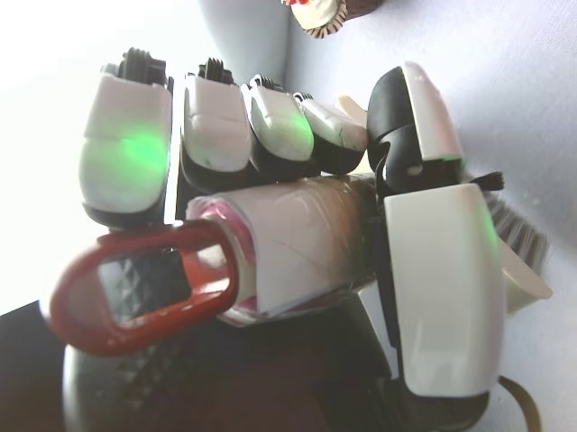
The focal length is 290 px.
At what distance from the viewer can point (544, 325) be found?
220 millimetres

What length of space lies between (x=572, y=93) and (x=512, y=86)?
1.30 inches

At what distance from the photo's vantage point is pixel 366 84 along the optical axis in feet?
0.893

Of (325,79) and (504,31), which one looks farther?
(325,79)

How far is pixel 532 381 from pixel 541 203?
0.177 meters

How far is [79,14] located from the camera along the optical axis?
228 mm

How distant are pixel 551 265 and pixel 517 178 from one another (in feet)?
0.226

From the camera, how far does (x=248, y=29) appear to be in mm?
304

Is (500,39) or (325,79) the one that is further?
(325,79)

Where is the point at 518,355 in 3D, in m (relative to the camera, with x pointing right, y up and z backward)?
(0.211, -0.115, -0.253)

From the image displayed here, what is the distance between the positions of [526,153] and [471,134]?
0.129ft

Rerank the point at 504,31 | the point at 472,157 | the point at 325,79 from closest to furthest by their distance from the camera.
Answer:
1. the point at 504,31
2. the point at 472,157
3. the point at 325,79

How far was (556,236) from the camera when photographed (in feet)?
0.616

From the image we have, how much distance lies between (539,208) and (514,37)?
0.366 ft

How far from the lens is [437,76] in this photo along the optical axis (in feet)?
0.700

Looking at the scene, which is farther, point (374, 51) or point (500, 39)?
point (374, 51)

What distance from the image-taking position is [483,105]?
0.637 feet

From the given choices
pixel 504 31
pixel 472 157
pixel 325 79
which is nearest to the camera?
pixel 504 31

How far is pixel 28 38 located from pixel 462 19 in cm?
33.6

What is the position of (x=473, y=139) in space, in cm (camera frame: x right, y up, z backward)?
(13.8, 6.9, -21.0)

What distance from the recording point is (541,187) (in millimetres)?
184

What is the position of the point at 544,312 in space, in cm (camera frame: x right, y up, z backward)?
(20.1, -6.4, -21.6)

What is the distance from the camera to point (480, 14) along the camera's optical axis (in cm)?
17.4
